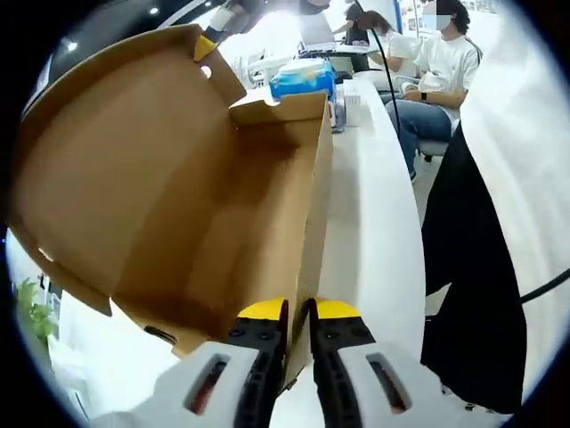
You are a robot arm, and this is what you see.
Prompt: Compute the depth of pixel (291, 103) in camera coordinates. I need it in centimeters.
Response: 22.5 cm

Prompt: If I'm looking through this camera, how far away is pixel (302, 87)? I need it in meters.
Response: 0.244 m

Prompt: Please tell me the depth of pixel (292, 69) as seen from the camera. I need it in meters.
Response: 0.229 m

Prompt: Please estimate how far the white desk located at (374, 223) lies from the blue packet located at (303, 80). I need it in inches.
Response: 9.2 in

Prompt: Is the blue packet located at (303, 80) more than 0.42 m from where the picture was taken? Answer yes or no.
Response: no

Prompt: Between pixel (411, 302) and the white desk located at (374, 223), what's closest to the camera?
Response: pixel (411, 302)

